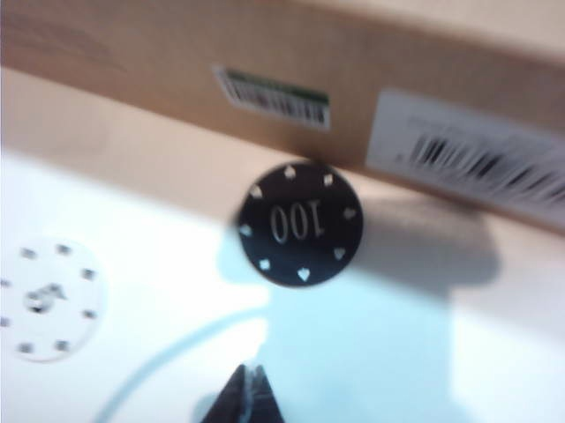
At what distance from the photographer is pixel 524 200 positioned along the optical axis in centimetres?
9.9

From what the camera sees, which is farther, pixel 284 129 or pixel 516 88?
pixel 284 129

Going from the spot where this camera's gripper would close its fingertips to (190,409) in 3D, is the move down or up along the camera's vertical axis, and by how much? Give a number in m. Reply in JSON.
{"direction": "down", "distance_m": 0.021}

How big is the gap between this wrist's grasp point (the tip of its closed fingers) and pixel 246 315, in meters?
0.025

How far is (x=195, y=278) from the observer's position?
0.124m

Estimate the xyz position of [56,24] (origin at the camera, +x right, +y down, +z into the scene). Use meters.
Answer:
(-0.056, -0.045, 0.098)

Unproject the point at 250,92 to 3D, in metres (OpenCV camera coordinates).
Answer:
(-0.009, -0.028, 0.096)

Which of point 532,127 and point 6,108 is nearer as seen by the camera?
point 532,127

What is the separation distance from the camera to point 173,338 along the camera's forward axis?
0.398ft

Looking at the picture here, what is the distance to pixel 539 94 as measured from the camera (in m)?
0.063

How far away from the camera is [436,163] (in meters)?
0.097

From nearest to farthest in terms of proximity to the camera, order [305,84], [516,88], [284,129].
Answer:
[516,88], [305,84], [284,129]

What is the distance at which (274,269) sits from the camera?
0.121 m

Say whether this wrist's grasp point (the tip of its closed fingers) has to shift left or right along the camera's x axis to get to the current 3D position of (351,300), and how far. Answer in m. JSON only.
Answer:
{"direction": "right", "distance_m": 0.028}

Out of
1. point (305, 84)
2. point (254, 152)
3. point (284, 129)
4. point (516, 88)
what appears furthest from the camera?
point (254, 152)

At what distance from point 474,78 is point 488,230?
0.065 metres

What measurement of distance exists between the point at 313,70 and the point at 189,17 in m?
0.025

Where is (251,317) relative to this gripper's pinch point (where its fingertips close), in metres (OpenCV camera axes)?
(-0.002, -0.005, 0.024)

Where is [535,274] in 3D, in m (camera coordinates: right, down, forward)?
(0.069, 0.018, 0.112)

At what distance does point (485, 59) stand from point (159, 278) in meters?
0.105

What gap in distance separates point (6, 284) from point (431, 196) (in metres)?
0.137

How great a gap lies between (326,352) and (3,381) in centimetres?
10.2

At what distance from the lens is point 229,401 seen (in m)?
0.082

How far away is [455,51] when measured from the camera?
6.0 cm

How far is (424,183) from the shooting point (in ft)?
0.366

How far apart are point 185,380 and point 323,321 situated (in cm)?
4.4

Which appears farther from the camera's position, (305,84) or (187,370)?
(187,370)
